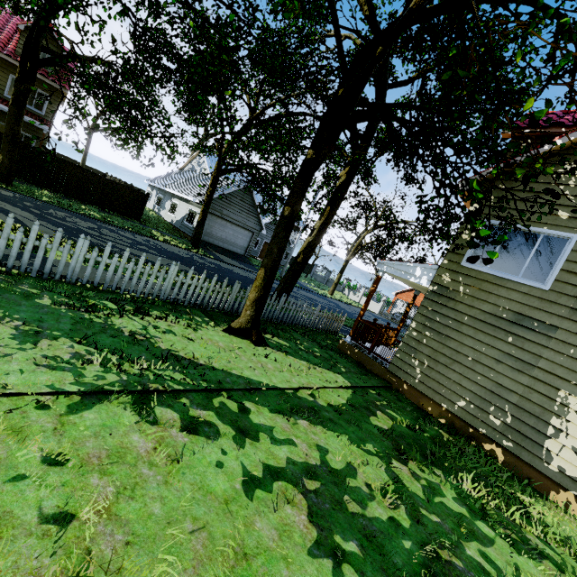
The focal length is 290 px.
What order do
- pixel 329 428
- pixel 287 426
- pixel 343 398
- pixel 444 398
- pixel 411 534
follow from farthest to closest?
pixel 444 398, pixel 343 398, pixel 329 428, pixel 287 426, pixel 411 534

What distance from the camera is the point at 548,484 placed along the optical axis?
239 inches

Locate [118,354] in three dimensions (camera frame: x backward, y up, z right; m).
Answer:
(-4.34, -1.00, -2.56)

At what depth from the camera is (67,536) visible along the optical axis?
2051 millimetres

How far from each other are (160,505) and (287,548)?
122cm

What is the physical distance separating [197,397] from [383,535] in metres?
2.85

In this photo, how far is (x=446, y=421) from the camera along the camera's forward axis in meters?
7.60

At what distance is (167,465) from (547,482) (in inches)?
305

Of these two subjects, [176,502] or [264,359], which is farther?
[264,359]

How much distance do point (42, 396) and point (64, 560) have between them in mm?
1757

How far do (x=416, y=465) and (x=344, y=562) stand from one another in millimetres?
2834

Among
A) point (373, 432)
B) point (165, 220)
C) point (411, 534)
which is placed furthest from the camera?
point (165, 220)

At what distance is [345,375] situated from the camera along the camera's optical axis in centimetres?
786

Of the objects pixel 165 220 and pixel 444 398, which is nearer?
pixel 444 398

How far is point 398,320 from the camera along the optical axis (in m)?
35.6

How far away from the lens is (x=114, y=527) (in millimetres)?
2223

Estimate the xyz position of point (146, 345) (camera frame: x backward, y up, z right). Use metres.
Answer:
(-4.95, -0.98, -2.43)

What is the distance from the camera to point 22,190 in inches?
558

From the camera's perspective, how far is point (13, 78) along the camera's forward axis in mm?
18391

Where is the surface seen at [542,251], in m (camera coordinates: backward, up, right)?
(-7.03, 0.89, 6.18)

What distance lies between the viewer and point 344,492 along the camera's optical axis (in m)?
3.60

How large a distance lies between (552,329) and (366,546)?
6.51m
